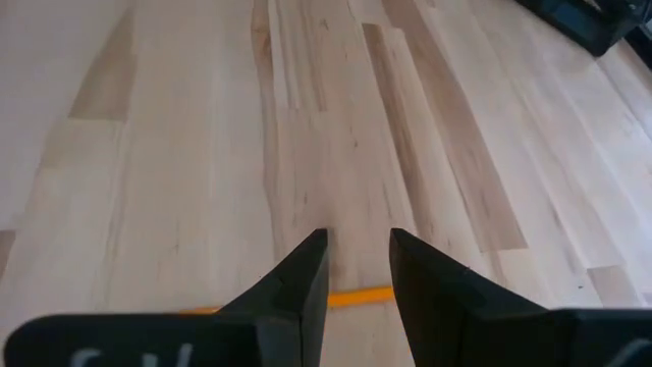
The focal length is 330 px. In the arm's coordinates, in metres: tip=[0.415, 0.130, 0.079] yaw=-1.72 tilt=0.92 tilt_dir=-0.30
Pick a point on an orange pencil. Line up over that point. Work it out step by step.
Orange pencil: at (356, 297)
Where the gripper would land: (321, 297)
Offset right in the image ~ 0.020 m
Offset up in the image ~ 0.001 m
Image right, in the arm's axes = (cos(yaw), sin(yaw)) = (cos(-1.72), sin(-1.72)) = (-0.149, -0.989)
Image up, in the arm's axes = (-sin(yaw), cos(yaw)) = (0.989, -0.149)
Move = offset right * image right + offset up * image up = 0.020 * (-0.149, -0.989) + 0.001 * (0.989, -0.149) = (-0.002, -0.020) m
New position = tip + move = (0.415, 0.130) + (-0.002, -0.020) = (0.413, 0.110) m
Distance to move = sqrt((-0.002)**2 + (-0.020)**2) = 0.02010 m
Lined up already (within 0.02 m)? 0.02010 >= 0.02, so no
